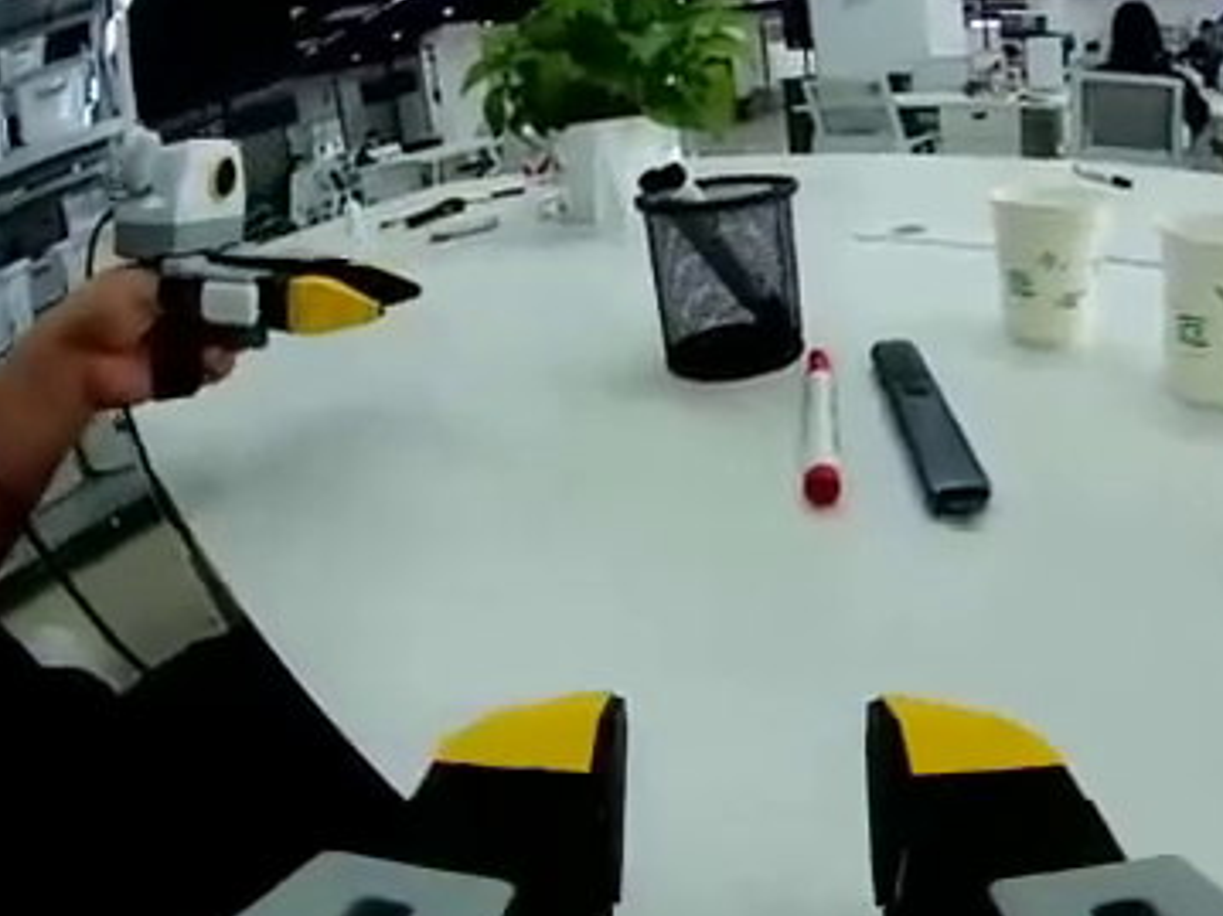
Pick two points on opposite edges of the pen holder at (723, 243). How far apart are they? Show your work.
Actual size: about 7.4 cm
Edge pixels: (655, 282), (795, 275)
Size in pixels = sqrt((795 - 655)^2 + (282 - 275)^2) = 140 px
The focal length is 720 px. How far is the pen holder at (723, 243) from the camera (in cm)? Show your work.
Distance from the camera = focal length * actual size / size in pixels = 720 * 7.4 / 140 = 38.1 cm
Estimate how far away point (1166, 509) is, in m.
0.229
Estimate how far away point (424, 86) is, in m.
5.515
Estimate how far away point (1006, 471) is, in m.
0.271
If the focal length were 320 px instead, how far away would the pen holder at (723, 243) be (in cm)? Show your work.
Distance from the camera = focal length * actual size / size in pixels = 320 * 7.4 / 140 = 16.9 cm
